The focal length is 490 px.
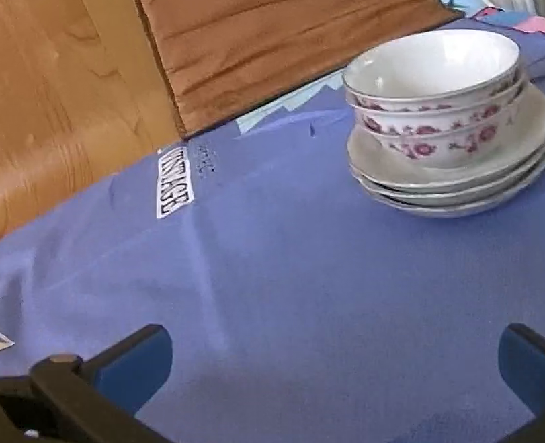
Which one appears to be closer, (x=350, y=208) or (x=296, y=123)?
(x=350, y=208)

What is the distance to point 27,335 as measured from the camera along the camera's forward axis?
0.339m

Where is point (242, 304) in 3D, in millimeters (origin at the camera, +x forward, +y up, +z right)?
(267, -44, -17)

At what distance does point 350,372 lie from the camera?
0.655 ft

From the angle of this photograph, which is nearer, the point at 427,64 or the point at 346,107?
the point at 427,64

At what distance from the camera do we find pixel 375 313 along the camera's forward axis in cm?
21.9

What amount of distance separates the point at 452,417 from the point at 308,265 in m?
0.124

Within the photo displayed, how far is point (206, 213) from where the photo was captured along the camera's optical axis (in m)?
0.368

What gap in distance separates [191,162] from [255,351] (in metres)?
0.284

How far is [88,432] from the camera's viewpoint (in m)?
0.068

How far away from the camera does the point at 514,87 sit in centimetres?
20.3

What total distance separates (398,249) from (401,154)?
4.8cm

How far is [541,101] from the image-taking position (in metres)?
0.232

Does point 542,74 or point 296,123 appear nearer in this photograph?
point 542,74

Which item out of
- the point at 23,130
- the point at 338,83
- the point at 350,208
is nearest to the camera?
the point at 350,208

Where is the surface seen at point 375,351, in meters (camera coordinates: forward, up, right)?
(0.202, -0.055, 0.043)

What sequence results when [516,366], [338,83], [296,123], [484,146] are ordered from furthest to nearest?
1. [338,83]
2. [296,123]
3. [484,146]
4. [516,366]

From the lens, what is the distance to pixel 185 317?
27.8cm

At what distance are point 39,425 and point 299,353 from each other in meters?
0.152

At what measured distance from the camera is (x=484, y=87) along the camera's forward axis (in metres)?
0.197

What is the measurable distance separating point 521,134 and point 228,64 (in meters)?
0.457

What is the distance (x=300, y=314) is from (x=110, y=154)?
0.470 metres

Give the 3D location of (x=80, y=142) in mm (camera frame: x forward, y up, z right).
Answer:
(631, 103, -259)
